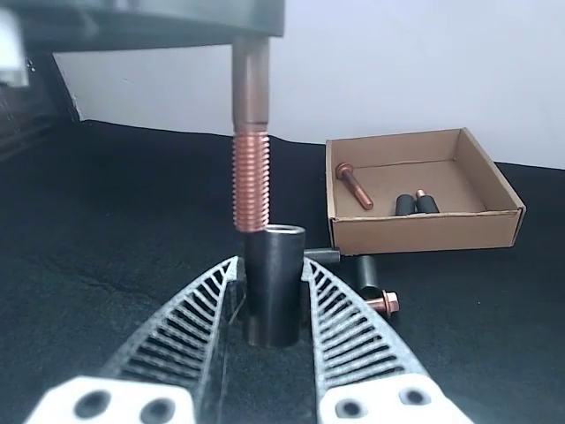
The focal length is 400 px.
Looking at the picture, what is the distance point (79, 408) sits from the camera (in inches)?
2.79

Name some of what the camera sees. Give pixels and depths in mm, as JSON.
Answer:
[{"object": "black sleeve", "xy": [274, 283], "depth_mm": 122}, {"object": "short loose bolt", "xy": [381, 303], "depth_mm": 297}, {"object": "cardboard box", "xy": [424, 231], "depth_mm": 346}]

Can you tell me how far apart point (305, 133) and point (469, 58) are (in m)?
0.21

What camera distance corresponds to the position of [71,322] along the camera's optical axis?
33.8 centimetres

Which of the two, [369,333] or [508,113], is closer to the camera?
[369,333]

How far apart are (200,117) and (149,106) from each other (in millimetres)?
93

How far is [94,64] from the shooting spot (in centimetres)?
62.8

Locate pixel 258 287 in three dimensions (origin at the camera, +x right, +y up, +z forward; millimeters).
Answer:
(-6, -25, 123)

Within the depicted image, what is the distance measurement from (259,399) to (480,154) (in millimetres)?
304

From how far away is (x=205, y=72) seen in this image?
54.9 centimetres

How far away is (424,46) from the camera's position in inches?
16.47

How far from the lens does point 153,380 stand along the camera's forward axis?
83 mm

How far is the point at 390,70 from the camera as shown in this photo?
0.45 metres

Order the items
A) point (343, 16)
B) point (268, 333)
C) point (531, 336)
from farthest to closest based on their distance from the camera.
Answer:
1. point (343, 16)
2. point (531, 336)
3. point (268, 333)

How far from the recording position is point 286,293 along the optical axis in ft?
0.40

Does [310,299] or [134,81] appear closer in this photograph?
[310,299]

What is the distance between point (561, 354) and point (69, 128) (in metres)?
0.79

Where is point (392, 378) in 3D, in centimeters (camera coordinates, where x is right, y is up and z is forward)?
(2.3, -3.5, 8.0)
